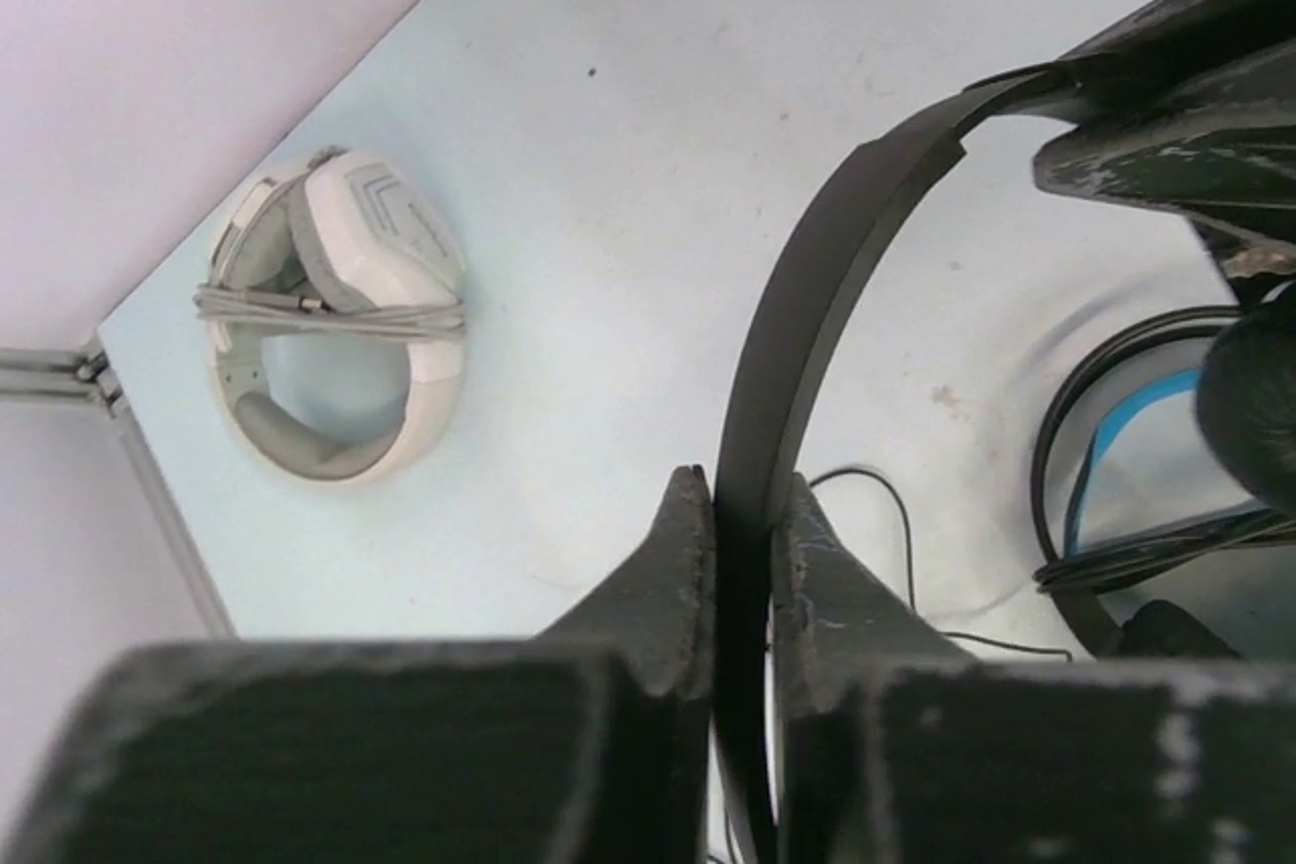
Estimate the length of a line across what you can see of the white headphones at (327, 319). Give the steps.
Physical size ≈ 16.3 cm
Edge pixels: (212, 349), (460, 286)
Size in pixels = sqrt((460 - 212)^2 + (349 - 286)^2) = 256 px
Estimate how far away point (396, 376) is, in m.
0.582
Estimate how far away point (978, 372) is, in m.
0.465
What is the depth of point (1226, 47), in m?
0.138
